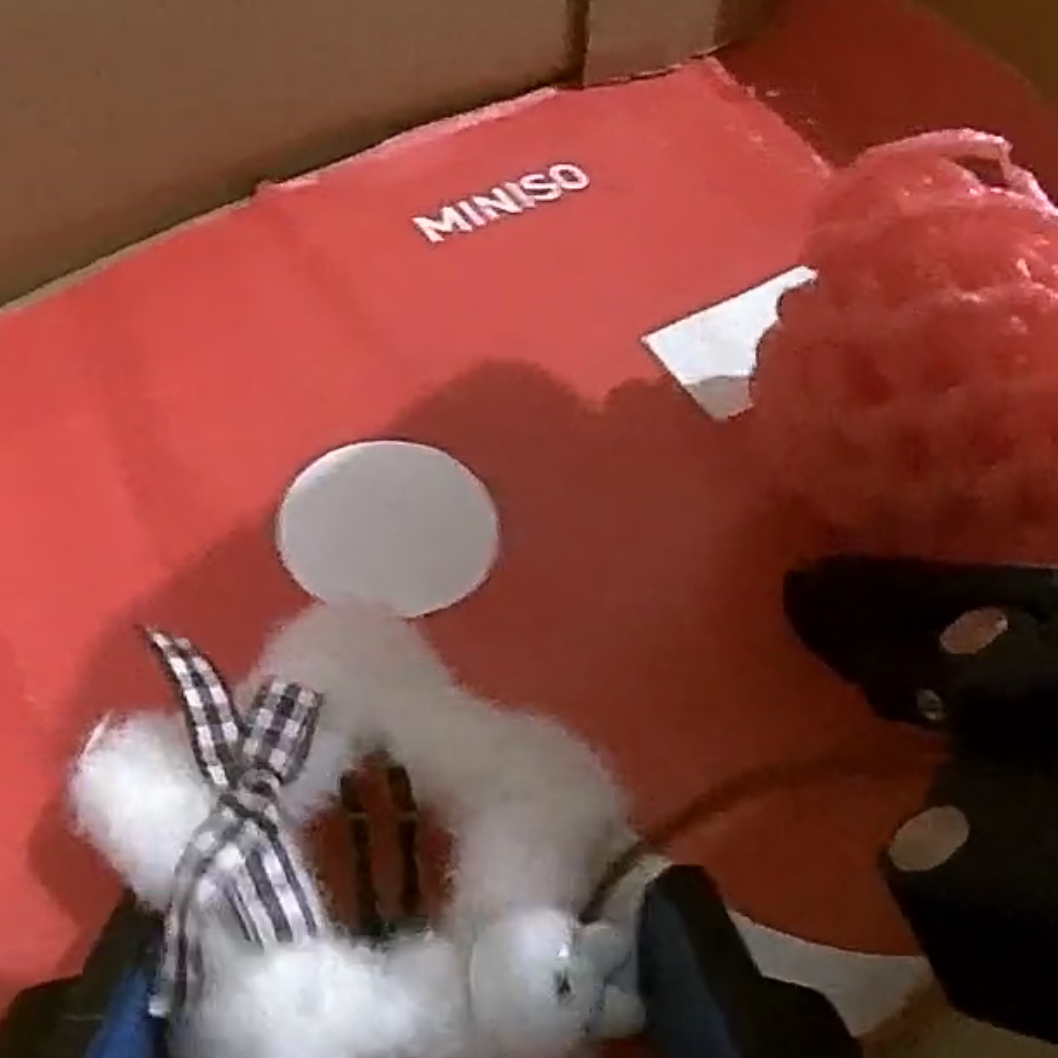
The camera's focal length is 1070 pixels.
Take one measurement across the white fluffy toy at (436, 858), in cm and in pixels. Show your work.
True span ≈ 5.8 cm
Edge pixels: (121, 877), (628, 847)
Apparent span = √((628 - 121)² + (877 - 847)²) = 508 px
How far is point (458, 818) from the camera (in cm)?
12.0
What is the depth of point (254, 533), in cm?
15.4
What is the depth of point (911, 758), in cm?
13.4
